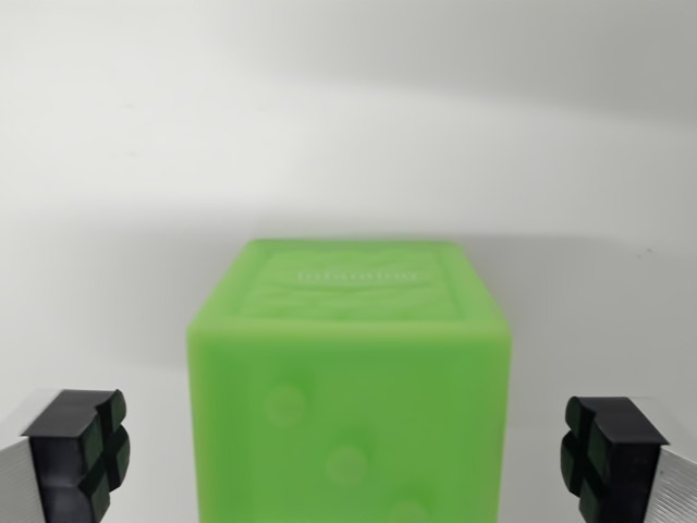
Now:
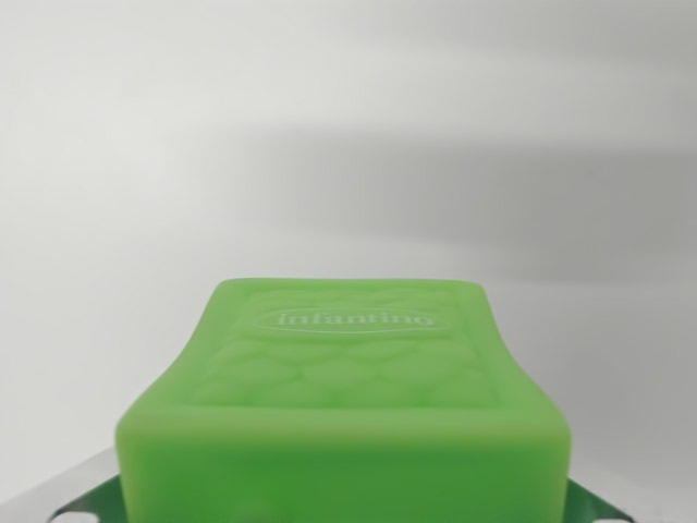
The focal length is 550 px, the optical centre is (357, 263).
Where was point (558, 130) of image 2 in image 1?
[599, 175]
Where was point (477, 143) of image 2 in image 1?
[455, 191]
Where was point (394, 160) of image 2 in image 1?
[308, 215]
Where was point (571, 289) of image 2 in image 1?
hidden
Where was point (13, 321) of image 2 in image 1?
out of view
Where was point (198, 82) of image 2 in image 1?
out of view
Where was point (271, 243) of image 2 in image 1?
[92, 347]
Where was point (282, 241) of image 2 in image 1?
[111, 344]
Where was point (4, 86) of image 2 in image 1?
out of view
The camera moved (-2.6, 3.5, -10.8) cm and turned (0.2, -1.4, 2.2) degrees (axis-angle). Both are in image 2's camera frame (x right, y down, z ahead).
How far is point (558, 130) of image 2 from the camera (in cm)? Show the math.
In image 1: (599, 175)
Lens distortion: small
Without the rotation = (599, 175) rotated by (-0.2, 1.4, -2.2) degrees = (611, 166)
Parallax in x = 611 - 558 = 53 px
Pixels from centre = 611 - 357 = 254 px
Depth = (focal length * move right - pixels from centre * move ahead) / parallax = (550 * (-2.6) - 254 * (-10.8)) / 53 = (-1430 - (-2743.2)) / 53 = 1313.2 / 53 = 24.8 cm
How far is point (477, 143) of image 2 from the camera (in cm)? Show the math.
In image 1: (455, 191)
Lens distortion: small
Without the rotation = (455, 191) rotated by (-0.2, 1.4, -2.2) degrees = (466, 189)
Parallax in y = 189 - 143 = 46 px
Pixels from centre = 189 - 263 = -74 px
Depth = (focal length * move down - pixels from centre * move ahead) / parallax = (550 * 3.5 - (-74) * (-10.8)) / 46 = (1925 - 799.2) / 46 = 1125.8 / 46 = 24.5 cm
